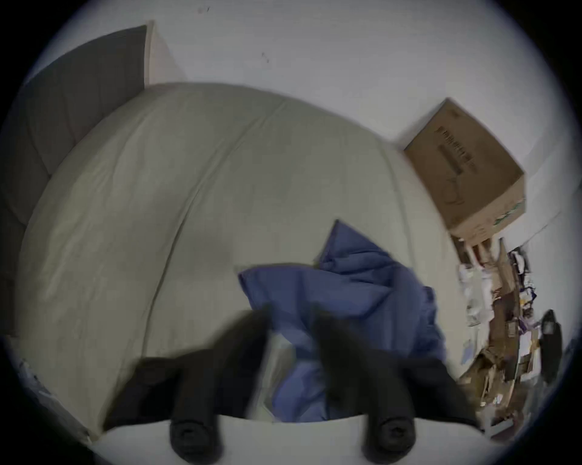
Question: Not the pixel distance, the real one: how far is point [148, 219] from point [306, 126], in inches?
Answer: 19.6

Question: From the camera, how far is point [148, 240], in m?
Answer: 0.192

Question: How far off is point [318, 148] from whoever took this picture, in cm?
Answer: 43.2

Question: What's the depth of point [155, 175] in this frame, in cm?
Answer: 23.9

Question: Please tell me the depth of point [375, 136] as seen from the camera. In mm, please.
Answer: 710

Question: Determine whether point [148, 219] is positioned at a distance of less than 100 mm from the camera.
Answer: No

